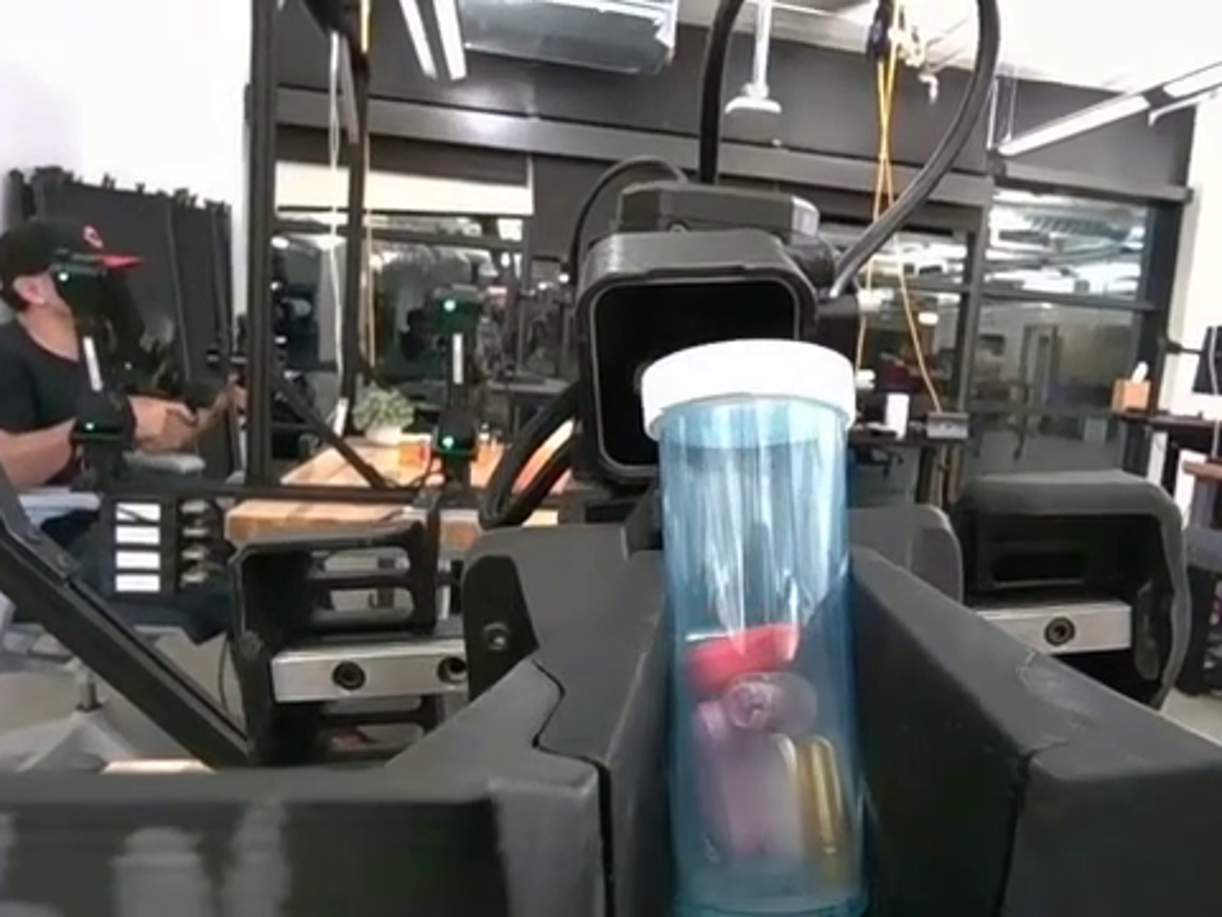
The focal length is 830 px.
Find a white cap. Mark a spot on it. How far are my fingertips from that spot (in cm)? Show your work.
Where the fingertips would meet: pixel (769, 594), depth ≈ 10.9 cm
White cap: pixel (737, 368), depth ≈ 9.1 cm
Forward = object depth - fingertip depth = 9.1 - 10.9 = -1.8 cm
Right of the fingertips ≈ -0.5 cm
Down from the fingertips ≈ -2.8 cm
Total distance = √(forward² + right² + down²) = √((-1.8)² + (-0.5)² + (-2.8)²) = 3.4 cm
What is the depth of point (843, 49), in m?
4.113
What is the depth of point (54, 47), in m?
2.542
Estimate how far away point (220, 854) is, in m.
0.036
